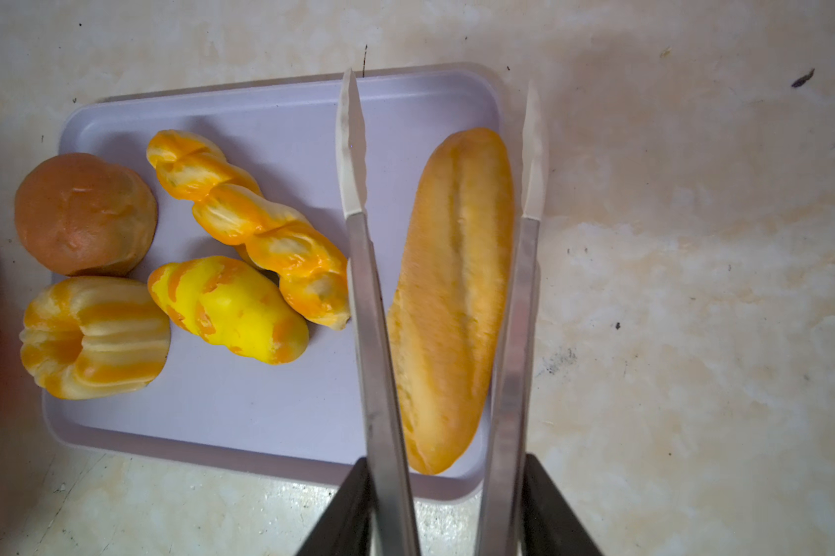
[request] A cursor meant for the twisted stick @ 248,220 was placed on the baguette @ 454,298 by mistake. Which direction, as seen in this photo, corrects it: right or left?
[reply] left
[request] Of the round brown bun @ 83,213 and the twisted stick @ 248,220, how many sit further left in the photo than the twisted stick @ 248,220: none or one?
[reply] one
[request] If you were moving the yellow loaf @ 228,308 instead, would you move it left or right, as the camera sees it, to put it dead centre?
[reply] right
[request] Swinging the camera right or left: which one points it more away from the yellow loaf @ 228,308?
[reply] right
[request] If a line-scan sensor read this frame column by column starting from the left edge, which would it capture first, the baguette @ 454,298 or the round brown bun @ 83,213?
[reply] the round brown bun
